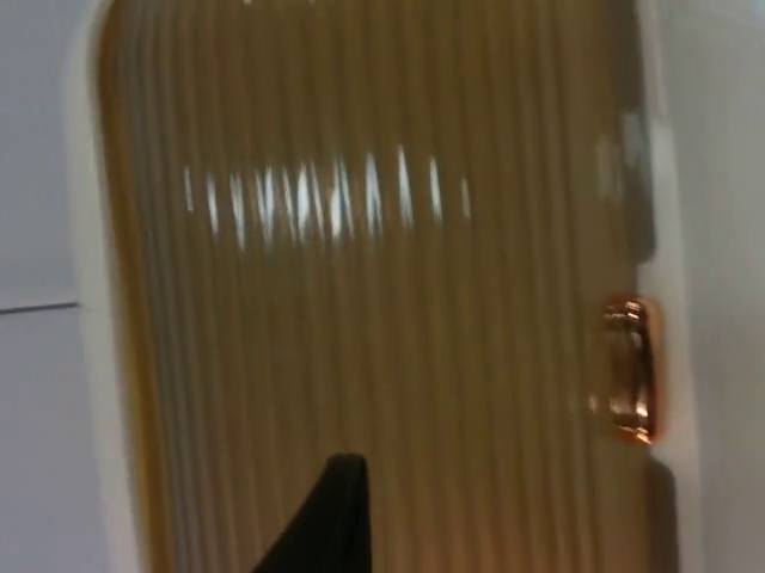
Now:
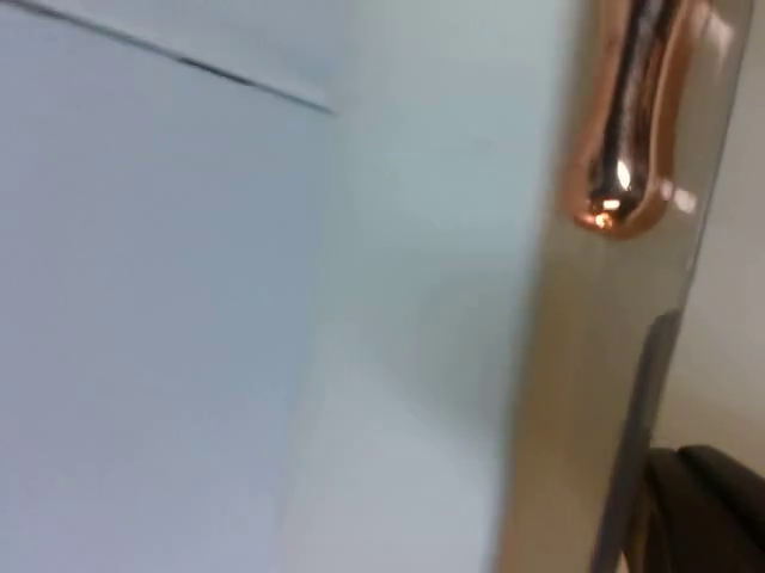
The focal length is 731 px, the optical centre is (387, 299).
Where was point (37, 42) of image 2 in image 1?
[10, 335]
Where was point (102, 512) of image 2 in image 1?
out of view
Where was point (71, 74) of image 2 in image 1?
[38, 346]
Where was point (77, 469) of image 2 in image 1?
out of view
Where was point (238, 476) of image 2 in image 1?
out of view
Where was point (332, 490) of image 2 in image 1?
out of view
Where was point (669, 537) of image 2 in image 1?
on the gripper
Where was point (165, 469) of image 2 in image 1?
out of view
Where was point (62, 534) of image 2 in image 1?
out of view
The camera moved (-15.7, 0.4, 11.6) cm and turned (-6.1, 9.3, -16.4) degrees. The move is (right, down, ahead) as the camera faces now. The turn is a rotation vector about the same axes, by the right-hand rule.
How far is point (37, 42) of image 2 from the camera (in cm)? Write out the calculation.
Match in image 1: (10, 335)
Lens distortion: small
Corrected for the turn = (10, 335) rotated by (6.1, -9.3, 16.4) degrees = (-141, 119)
Parallax in x = -141 - 37 = -178 px
Pixels from centre = -141 - 387 = -528 px
Depth = (focal length × move right - pixels from centre × move ahead) / parallax = (731 × (-15.7) - (-528) × 11.6) / (-178) = (-11476.7 - (-6124.8)) / (-178) = -5351.9 / (-178) = 30.1 cm
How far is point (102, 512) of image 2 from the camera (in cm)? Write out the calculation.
Match in image 1: out of view, so can't triangulate
Depth ≈ 40.7 cm
